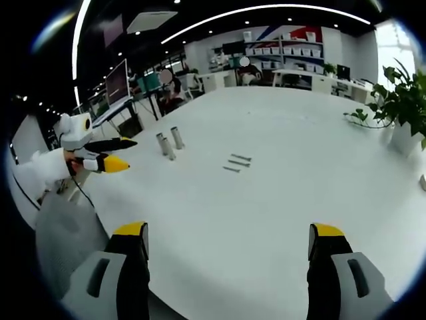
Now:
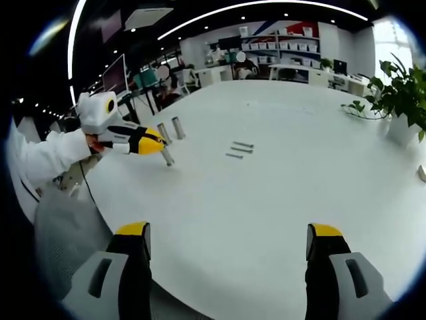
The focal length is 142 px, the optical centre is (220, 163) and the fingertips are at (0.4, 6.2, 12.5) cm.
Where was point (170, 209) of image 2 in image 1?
[167, 219]
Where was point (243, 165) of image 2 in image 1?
[241, 177]
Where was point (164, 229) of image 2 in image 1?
[164, 235]
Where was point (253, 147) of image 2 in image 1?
[250, 160]
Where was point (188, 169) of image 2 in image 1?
[185, 181]
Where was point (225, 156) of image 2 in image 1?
[222, 169]
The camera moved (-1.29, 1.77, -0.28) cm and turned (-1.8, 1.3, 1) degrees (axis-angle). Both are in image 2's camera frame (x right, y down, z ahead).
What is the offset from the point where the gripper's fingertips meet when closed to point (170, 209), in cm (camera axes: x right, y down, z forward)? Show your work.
In image 1: (167, 219)
Lens distortion: too large to triangulate
Depth ≈ 22.3 cm
Right of the camera ≈ -8.7 cm
Down from the camera ≈ 7.8 cm
Offset = (right, down, depth) − fingertips = (-8.7, 7.8, 22.3) − (0.4, 6.2, 12.5) = (-9.1, 1.6, 9.8) cm
Between the fingers? no
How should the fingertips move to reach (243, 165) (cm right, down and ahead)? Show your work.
In image 1: (241, 177)
Lens distortion: small
Corrected for the turn = (241, 177) rotated by (1.8, -1.3, -1) degrees = (238, 172)
Parallax in y = 172 − 165 = 7 px, too small to triangulate
Depth ≈ 27.3 cm
Right of the camera = (x − centre x) × depth ÷ focal length = (243 − 220) × 27.3 ÷ 142 = 4.4 cm
Down from the camera = (y − centre y) × depth ÷ focal length = (165 − 163) × 27.3 ÷ 142 = 0.4 cm
Offset = (right, down, depth) − fingertips = (4.4, 0.4, 27.3) − (0.4, 6.2, 12.5) = (4.0, -5.8, 14.8) cm
Between the fingers? no
